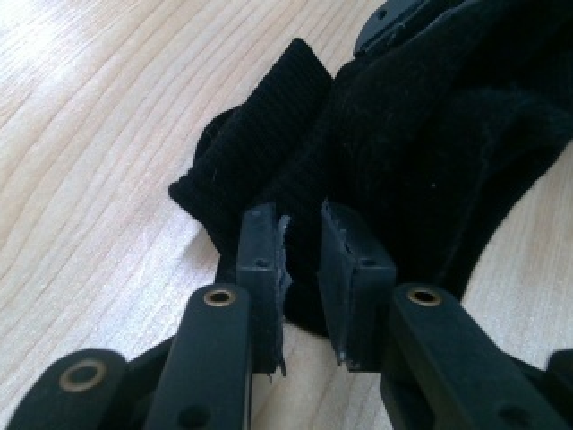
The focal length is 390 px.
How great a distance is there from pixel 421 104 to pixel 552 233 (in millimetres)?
103

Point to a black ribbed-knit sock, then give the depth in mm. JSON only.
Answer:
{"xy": [418, 153], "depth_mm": 69}

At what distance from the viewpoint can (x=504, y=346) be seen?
0.119 m

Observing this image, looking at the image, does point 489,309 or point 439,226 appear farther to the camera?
point 489,309

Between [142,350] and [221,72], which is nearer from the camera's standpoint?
[142,350]

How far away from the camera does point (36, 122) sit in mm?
129

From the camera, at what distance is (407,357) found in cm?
6.3

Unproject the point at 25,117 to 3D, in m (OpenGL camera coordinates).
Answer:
(-0.091, 0.034, -0.129)

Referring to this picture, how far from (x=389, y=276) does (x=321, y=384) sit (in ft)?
0.163

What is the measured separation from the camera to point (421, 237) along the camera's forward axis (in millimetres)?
77

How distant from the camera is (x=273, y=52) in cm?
16.0

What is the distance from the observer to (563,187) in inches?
5.91

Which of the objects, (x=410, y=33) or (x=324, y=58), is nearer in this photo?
(x=410, y=33)

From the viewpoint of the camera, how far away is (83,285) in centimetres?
10.7

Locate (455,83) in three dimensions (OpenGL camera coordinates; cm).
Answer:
(2.8, 2.2, -6.7)

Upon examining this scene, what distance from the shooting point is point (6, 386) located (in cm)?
9.3

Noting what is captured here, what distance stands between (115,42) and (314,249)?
0.397ft

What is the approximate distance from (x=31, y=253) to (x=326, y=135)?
0.300 feet
